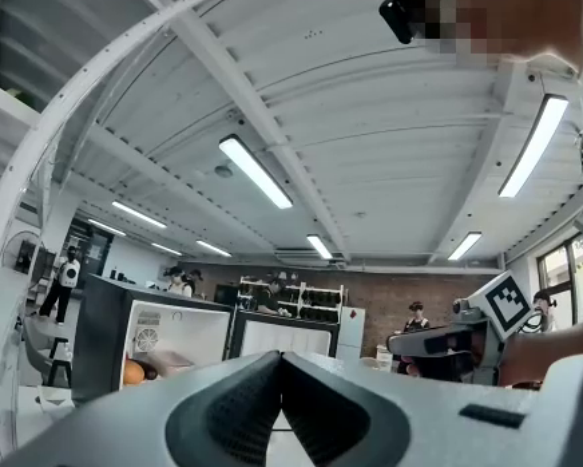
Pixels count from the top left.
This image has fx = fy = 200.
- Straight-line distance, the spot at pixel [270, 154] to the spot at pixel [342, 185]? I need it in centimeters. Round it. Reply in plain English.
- The direct distance between the spot at pixel [270, 154] and the spot at pixel [342, 185] works out to 100 cm.
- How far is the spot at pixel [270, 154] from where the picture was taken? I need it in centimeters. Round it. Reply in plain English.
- The spot at pixel [270, 154] has a depth from the camera of 226 cm.
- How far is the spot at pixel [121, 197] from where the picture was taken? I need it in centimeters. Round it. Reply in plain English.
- The spot at pixel [121, 197] is at a depth of 348 cm.
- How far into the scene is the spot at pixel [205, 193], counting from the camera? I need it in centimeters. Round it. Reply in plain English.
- Measured from the camera, the spot at pixel [205, 193] is 325 cm away.
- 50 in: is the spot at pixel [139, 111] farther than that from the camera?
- Yes.
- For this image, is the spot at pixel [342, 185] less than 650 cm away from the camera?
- Yes.
